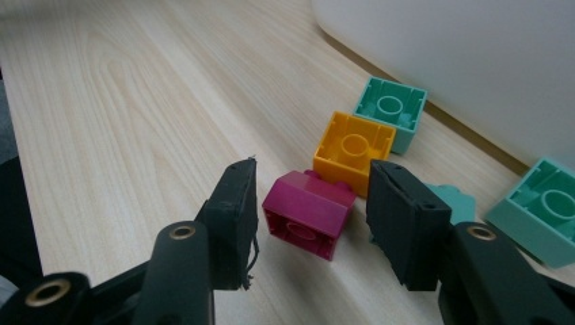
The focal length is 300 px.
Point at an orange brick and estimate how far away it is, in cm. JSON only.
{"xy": [353, 144], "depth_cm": 14.3}
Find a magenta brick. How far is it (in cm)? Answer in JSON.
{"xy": [308, 211], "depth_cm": 11.2}
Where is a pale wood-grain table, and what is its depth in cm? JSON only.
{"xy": [137, 102], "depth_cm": 19.5}
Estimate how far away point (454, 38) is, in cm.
13.5
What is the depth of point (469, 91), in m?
0.144
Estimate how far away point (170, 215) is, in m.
0.147
